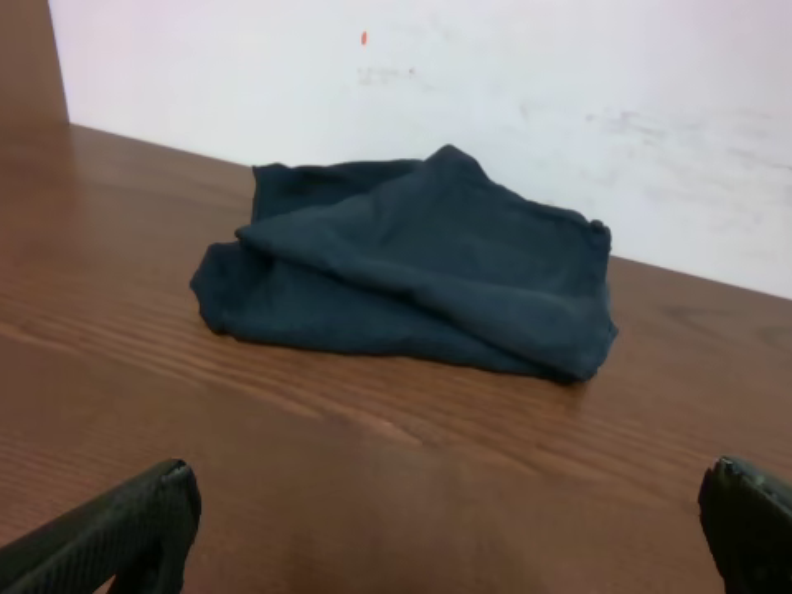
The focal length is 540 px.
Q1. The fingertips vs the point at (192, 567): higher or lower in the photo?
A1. higher

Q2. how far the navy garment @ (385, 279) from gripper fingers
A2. roughly 11.1 inches

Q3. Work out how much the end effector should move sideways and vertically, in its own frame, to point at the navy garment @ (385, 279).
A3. left 1.8 inches / down 3.1 inches

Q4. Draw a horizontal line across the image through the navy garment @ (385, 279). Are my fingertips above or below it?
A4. below

